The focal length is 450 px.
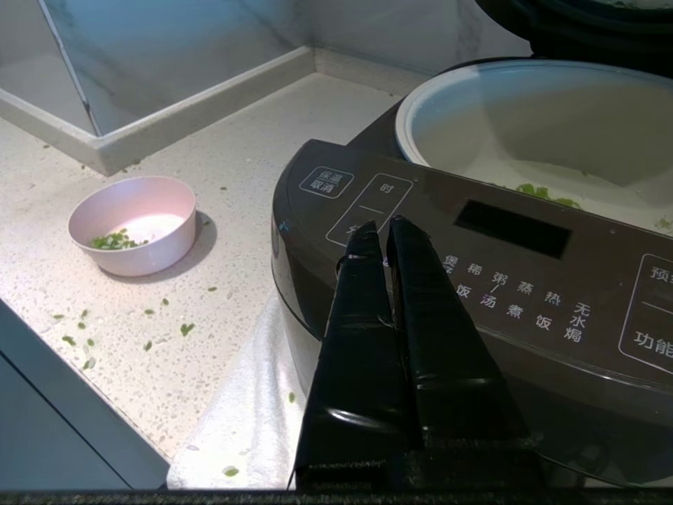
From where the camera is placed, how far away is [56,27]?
48.3 cm

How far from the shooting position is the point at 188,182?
561mm

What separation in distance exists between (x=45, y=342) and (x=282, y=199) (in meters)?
0.31

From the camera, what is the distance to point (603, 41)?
1.140ft

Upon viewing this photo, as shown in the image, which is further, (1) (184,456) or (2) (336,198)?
(1) (184,456)

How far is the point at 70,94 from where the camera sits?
21.40 inches

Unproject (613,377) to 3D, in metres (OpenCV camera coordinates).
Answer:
(0.082, 0.037, 0.128)

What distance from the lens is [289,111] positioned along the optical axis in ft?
2.27

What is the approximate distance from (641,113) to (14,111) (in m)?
0.77

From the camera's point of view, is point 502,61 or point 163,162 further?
point 163,162

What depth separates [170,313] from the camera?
0.41 metres

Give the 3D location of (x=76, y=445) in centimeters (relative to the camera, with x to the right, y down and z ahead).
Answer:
(-42.6, 31.8, 75.7)

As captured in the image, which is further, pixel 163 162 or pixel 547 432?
pixel 163 162

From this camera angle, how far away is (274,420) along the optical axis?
12.67 inches

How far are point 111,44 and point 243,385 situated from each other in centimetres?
43.1

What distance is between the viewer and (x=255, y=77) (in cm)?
70.5

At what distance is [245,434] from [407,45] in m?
0.60

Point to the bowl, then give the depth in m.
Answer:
(135, 210), 0.501 m
